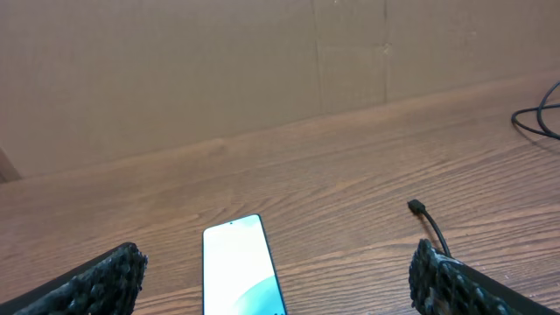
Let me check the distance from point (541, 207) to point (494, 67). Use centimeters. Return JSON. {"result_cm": 46.3}
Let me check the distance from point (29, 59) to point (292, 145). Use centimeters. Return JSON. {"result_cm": 51.0}
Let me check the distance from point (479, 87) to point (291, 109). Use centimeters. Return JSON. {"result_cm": 41.9}
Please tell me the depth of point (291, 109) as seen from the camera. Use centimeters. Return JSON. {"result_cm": 62.3}
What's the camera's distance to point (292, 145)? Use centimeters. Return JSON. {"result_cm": 53.7}
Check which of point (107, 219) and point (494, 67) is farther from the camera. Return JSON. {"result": "point (494, 67)"}
